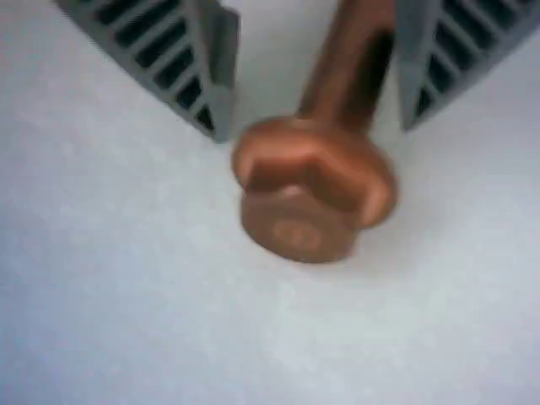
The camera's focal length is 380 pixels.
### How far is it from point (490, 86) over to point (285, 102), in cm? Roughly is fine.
I'd say 6 cm.

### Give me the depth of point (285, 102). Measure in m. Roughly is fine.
That's 0.12 m.

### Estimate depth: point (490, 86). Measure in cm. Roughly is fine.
About 11 cm.

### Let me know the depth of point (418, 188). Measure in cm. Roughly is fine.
Estimated at 13 cm.

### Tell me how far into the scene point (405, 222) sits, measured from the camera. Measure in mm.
Its depth is about 133 mm.

